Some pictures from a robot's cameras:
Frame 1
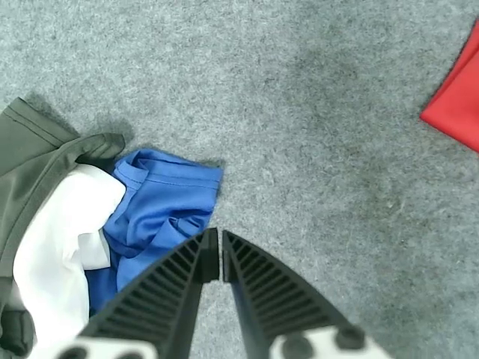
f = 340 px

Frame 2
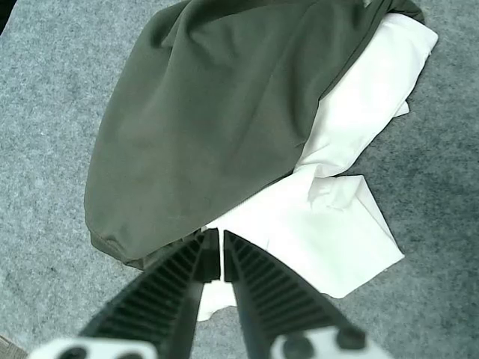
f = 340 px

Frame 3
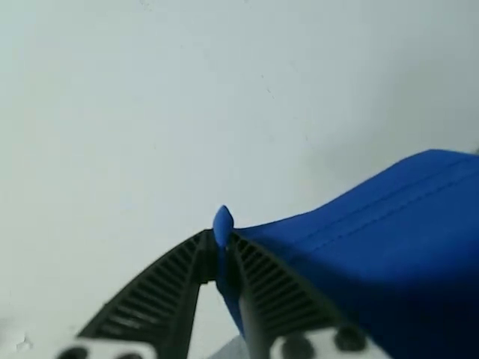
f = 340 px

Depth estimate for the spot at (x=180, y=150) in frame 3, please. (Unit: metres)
0.31
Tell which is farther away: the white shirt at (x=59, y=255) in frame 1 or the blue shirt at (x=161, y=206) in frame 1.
blue shirt
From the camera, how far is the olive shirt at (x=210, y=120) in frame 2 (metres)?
0.24
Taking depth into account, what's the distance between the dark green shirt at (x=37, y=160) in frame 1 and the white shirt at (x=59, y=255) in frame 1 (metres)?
0.07
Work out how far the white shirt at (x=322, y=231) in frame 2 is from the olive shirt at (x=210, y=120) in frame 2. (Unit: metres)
0.12
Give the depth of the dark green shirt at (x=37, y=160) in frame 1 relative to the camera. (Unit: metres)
0.26
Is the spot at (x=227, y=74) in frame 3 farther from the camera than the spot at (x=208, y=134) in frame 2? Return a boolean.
true
